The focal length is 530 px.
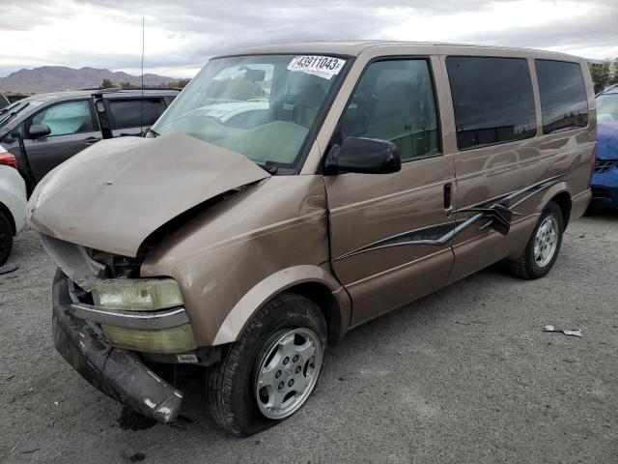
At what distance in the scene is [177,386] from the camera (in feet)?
10.4

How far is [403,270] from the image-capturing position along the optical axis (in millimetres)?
3379

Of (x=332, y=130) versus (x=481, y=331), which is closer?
(x=332, y=130)

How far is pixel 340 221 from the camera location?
9.46 ft

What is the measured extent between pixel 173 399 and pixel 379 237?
4.82 feet

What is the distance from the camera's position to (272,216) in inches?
101

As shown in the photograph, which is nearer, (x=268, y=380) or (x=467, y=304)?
(x=268, y=380)

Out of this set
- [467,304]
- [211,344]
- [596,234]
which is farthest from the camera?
[596,234]

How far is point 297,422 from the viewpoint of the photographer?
290cm

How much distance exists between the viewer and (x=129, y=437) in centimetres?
280

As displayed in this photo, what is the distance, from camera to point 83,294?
2898mm

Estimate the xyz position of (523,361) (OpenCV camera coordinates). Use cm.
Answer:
(144, 86, 354)

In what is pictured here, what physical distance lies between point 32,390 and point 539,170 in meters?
4.11

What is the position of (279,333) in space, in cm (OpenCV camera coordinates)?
(-15, 52, 270)

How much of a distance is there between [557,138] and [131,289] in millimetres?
3911

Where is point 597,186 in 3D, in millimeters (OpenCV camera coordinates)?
(3808, -606, 6992)

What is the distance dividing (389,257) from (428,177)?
23.2 inches

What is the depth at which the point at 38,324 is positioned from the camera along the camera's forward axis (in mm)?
4137

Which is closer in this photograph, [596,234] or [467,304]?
[467,304]

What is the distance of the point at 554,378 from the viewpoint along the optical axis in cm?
332

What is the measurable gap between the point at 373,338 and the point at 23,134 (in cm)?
606

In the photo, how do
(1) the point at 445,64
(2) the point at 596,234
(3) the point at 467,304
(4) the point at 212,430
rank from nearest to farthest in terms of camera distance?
1. (4) the point at 212,430
2. (1) the point at 445,64
3. (3) the point at 467,304
4. (2) the point at 596,234

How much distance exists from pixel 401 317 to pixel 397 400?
45.2 inches
